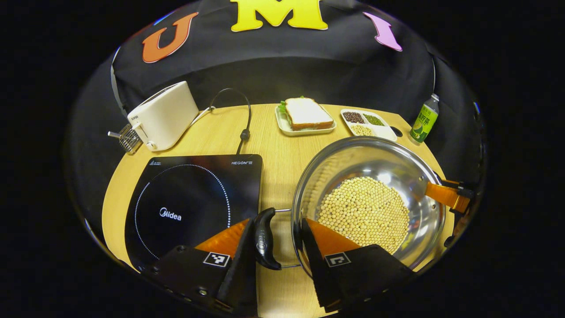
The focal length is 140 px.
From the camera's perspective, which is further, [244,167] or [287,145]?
[287,145]

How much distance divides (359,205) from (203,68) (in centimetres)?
63.1

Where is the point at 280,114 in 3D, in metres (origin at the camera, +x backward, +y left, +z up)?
(-0.368, 0.002, 0.143)

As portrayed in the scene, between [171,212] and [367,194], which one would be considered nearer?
[171,212]

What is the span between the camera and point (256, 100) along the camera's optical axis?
1.592 ft

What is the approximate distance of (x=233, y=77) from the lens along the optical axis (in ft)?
1.312

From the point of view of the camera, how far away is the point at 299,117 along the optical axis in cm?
30.5

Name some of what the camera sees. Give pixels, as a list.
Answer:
- black glass induction cooktop (190,203)

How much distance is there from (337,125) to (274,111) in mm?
189

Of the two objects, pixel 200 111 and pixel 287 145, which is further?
pixel 200 111

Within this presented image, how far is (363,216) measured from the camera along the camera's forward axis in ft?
0.551

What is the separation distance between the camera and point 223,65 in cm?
35.6

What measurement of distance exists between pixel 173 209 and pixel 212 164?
0.099 m

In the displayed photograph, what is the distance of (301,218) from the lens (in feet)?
0.444

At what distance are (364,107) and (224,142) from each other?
0.546 meters

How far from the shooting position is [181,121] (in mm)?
320

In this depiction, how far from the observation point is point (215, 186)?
17.5cm

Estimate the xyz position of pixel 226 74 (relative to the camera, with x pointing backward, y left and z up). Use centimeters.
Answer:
(-38.7, 19.7, 34.9)
